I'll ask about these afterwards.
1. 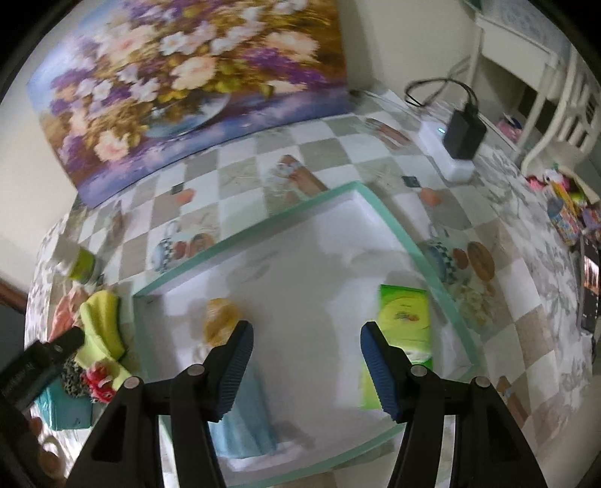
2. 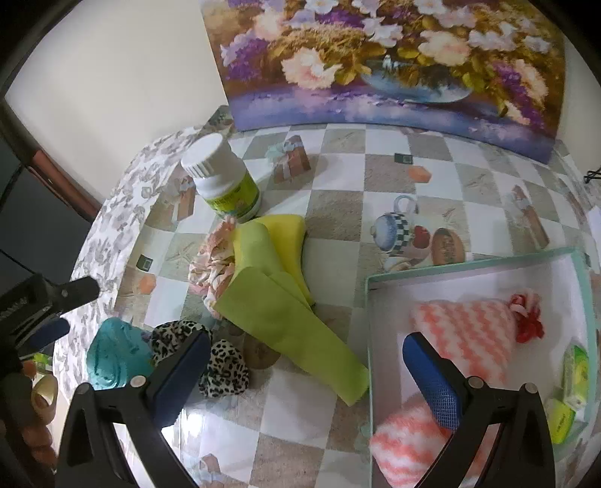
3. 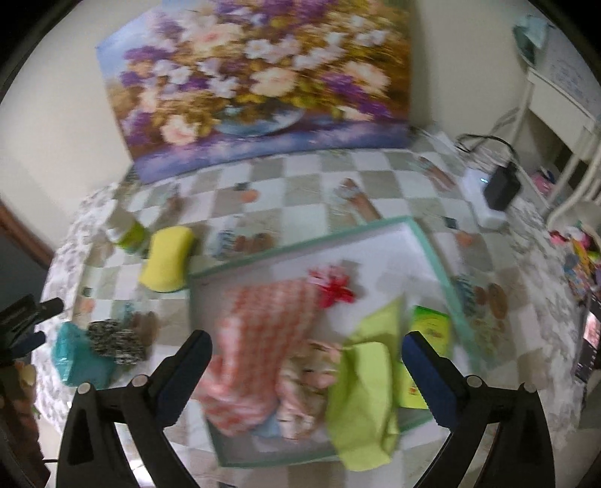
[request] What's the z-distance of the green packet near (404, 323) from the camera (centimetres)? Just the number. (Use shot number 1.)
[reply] 16.7
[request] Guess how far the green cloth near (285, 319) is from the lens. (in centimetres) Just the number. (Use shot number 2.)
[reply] 18.1
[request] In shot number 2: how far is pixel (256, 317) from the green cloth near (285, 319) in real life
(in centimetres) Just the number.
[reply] 2.3
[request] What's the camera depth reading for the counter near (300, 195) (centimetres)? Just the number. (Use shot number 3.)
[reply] 34.3
